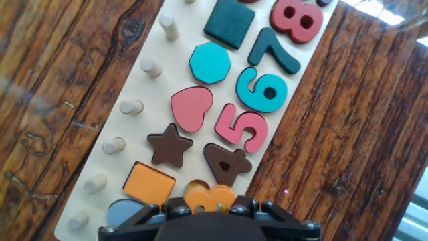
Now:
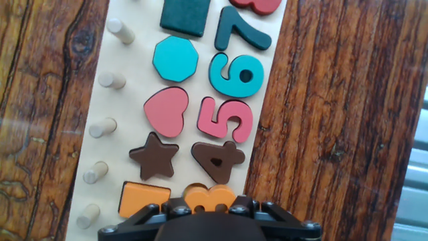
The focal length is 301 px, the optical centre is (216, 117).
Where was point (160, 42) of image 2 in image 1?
[200, 45]
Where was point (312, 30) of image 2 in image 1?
[339, 67]
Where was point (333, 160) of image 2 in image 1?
[333, 193]
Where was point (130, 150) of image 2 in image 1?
[149, 135]
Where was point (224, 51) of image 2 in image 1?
[255, 67]
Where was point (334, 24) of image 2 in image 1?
[360, 66]
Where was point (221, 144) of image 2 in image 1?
[232, 151]
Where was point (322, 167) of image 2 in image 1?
[320, 196]
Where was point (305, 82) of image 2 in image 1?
[322, 113]
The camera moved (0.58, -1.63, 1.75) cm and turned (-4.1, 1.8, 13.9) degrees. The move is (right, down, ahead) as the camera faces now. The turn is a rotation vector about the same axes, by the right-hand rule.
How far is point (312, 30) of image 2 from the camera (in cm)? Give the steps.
Match in image 1: (339, 67)
Lens distortion: small
With the camera's turn undone = (339, 67) rotated by (4.1, -1.8, -13.9) degrees = (312, 18)
Shift in y = 18 − 30 = -12 px
Pixels from centre = 18 − 117 = -99 px
Depth = (focal length × move down − pixels from centre × move ahead) / shift = (301 × (-1.63) − (-99) × 1.75) / (-12) = (-490.63 − (-173.25)) / (-12) = -317.38 / (-12) = 26.4 cm
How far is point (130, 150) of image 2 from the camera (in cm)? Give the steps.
Match in image 1: (149, 135)
Lens distortion: small
With the camera's turn undone = (149, 135) rotated by (4.1, -1.8, -13.9) degrees = (143, 130)
Shift in y = 130 − 150 = -20 px
Pixels from centre = 130 − 117 = 13 px
Depth = (focal length × move down − pixels from centre × move ahead) / shift = (301 × (-1.63) − 13 × 1.75) / (-20) = (-490.63 − 22.75) / (-20) = -513.38 / (-20) = 25.7 cm
